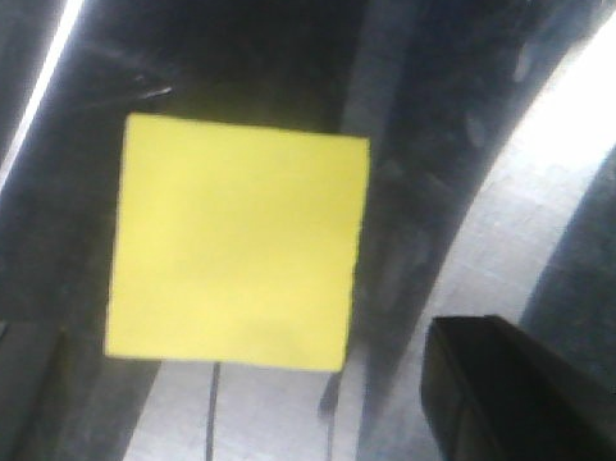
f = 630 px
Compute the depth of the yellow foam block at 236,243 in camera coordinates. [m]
Its depth is about 0.156 meters.

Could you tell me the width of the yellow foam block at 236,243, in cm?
It measures about 5.9 centimeters.

